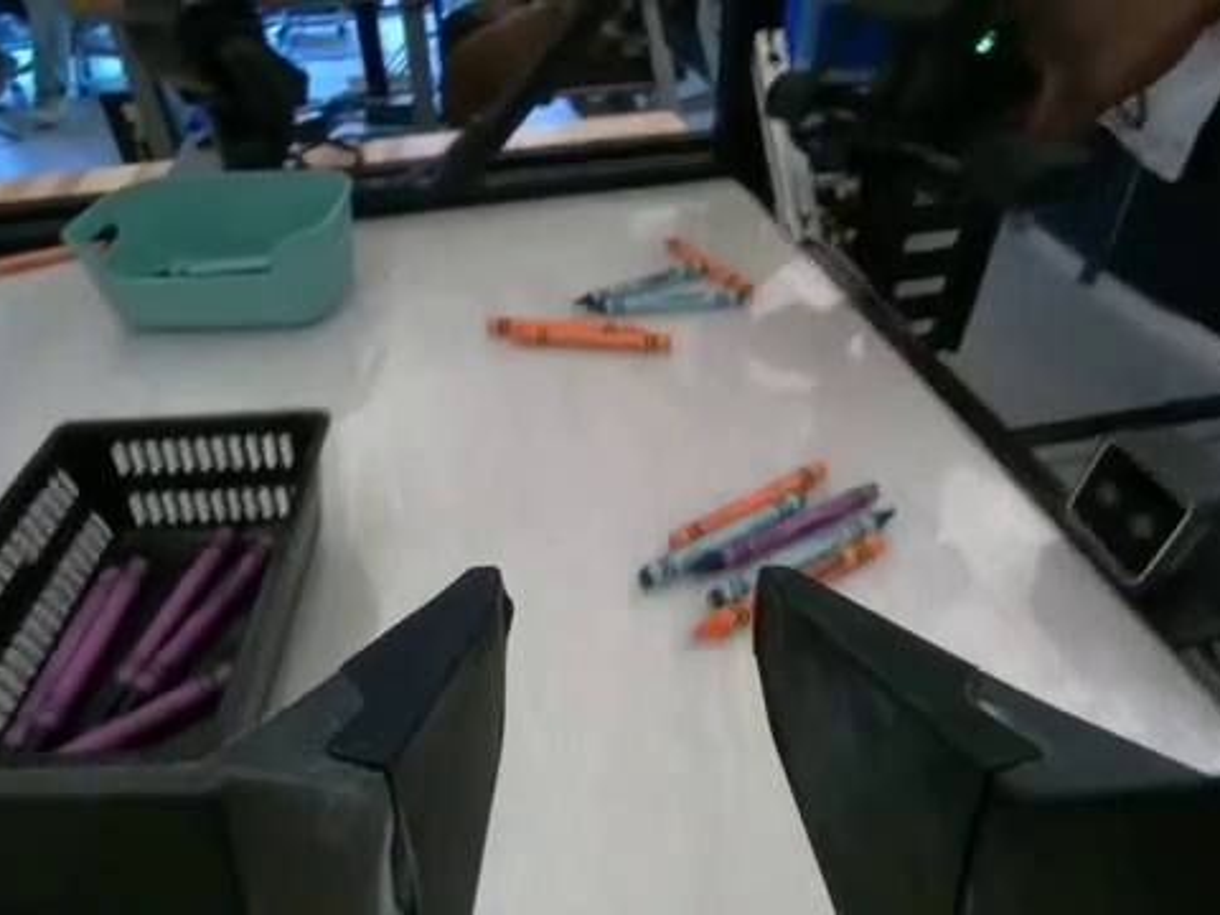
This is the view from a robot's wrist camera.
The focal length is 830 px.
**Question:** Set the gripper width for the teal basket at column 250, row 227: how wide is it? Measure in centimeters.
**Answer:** 15.3 cm

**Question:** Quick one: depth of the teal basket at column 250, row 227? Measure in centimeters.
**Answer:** 54.7 cm

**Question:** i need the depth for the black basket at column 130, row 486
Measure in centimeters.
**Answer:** 34.2 cm

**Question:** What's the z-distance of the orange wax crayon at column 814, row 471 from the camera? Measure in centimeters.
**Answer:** 36.6 cm

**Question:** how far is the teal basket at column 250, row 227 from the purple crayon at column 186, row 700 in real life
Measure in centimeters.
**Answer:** 36.5 cm

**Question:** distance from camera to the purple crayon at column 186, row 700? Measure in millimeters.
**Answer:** 281 mm

